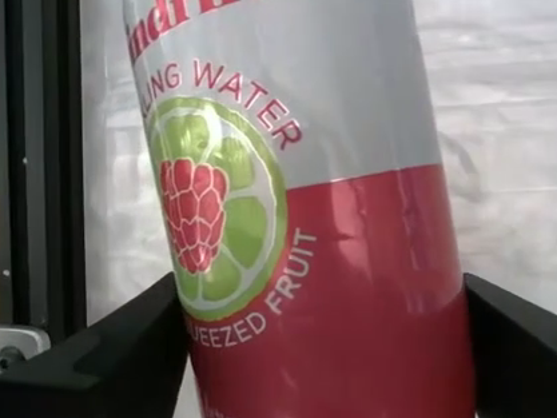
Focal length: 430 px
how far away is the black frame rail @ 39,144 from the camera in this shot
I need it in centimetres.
14.0 cm
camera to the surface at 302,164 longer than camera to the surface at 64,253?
no
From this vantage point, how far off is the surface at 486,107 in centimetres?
12.8 cm
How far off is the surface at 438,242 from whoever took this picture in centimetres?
7.9 cm
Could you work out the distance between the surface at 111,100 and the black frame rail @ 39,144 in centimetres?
2.8 cm
